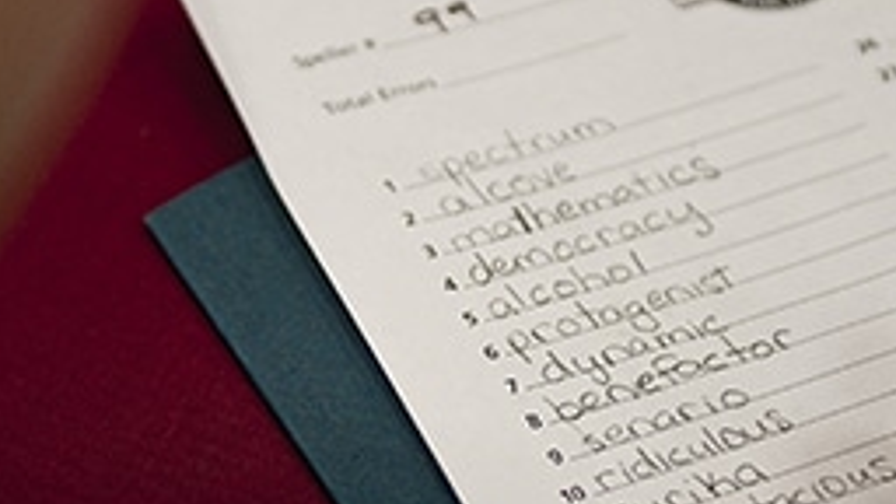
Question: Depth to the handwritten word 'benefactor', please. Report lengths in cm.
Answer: 65 cm

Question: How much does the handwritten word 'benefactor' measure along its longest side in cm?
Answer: 5 cm

